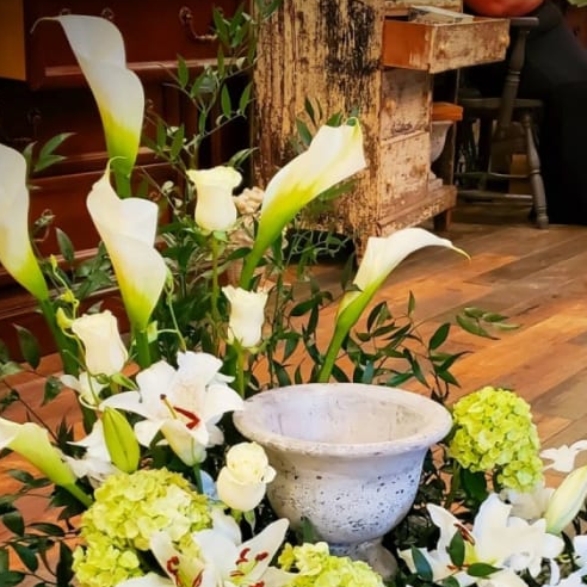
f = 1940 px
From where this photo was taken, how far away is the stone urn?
1.98 meters

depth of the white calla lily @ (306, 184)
2.00 meters

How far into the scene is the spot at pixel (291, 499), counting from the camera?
2.04 meters

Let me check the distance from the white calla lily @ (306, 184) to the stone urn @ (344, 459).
0.29 meters

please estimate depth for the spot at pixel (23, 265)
1.96 meters

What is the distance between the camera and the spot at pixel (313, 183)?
2.00 meters

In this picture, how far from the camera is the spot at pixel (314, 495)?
2.03 meters

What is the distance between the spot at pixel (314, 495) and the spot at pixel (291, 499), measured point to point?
0.03 meters

